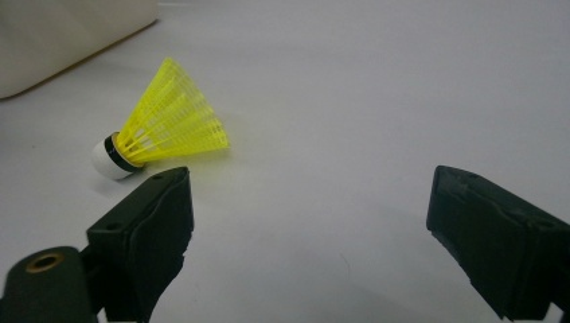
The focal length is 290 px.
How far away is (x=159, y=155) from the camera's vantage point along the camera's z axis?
179 millimetres

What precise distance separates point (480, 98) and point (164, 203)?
0.716ft

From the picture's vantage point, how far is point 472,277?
0.078 metres

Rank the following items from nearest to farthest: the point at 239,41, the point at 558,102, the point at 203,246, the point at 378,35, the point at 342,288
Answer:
the point at 342,288, the point at 203,246, the point at 558,102, the point at 378,35, the point at 239,41

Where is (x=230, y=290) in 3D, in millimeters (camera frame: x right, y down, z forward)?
(-24, 58, 131)

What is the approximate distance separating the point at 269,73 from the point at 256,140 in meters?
0.092

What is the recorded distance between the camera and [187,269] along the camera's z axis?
0.141 meters

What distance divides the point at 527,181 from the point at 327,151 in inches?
4.22

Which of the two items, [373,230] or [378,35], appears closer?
[373,230]

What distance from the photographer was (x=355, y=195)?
159 mm

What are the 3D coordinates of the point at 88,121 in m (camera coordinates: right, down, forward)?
(-0.169, -0.034, 0.249)

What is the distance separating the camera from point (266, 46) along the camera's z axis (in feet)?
1.016

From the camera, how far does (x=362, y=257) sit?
0.134m

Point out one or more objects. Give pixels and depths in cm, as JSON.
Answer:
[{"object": "shuttlecock", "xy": [164, 127], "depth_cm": 17.1}]

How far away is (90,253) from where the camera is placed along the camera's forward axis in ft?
0.204

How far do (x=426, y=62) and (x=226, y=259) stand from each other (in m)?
0.223

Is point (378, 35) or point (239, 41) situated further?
point (239, 41)

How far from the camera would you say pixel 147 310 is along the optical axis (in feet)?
0.218
